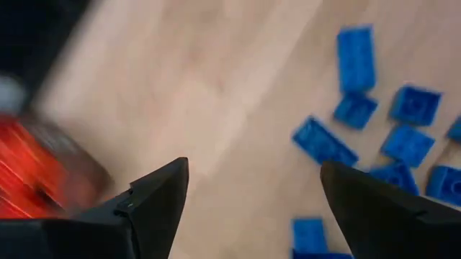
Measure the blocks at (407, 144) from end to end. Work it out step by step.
True size ~ 3.5 cm
Edge pixels: (398, 160), (416, 129)
Size in the image = sqrt((416 - 398)**2 + (160 - 129)**2) = 36 px
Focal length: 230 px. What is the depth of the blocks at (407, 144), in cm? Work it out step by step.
Distance = focal length * true size / size in the image = 230 * 3.5 / 36 = 22.4 cm
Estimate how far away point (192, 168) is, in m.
0.300
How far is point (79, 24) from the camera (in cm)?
35.6
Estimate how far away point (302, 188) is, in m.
0.266
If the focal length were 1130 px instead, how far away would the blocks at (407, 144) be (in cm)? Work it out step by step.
Distance = focal length * true size / size in the image = 1130 * 3.5 / 36 = 109.9 cm
